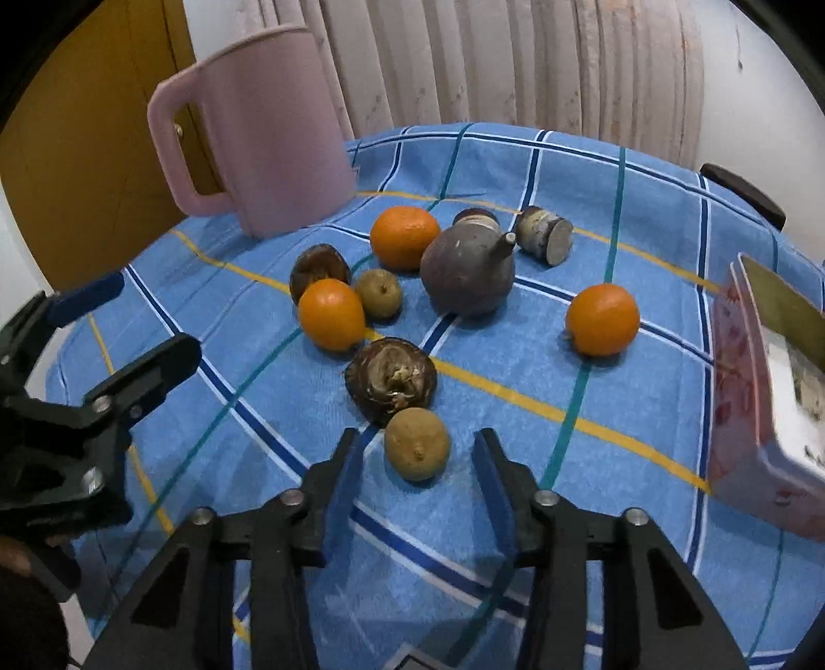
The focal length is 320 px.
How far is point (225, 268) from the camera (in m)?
0.256
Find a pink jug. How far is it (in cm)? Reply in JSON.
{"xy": [284, 178], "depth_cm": 24.4}
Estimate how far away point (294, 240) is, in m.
0.260
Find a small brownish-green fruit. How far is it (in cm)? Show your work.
Location: (416, 438)
Edges: (400, 411), (433, 476)
Size in the image = √((433 − 400)² + (476 − 411)²) = 73 px
Actual size ≈ 2.7 cm
Distance from the camera = focal length × actual size ÷ size in the image = 320 × 2.7 ÷ 73 = 11.8 cm
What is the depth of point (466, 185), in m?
0.256
